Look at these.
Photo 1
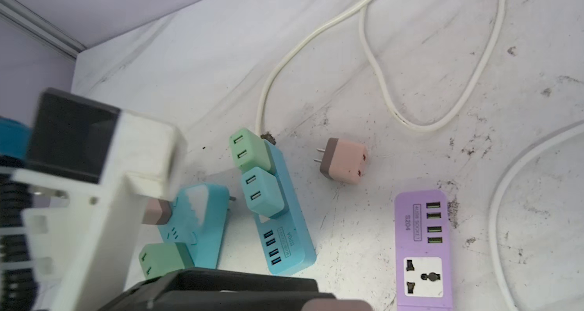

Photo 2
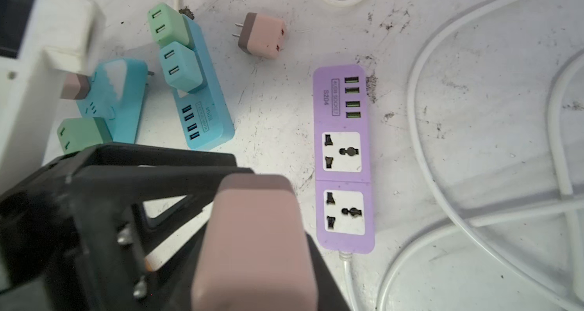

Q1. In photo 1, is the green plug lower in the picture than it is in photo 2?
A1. yes

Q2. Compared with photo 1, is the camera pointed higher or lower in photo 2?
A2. lower

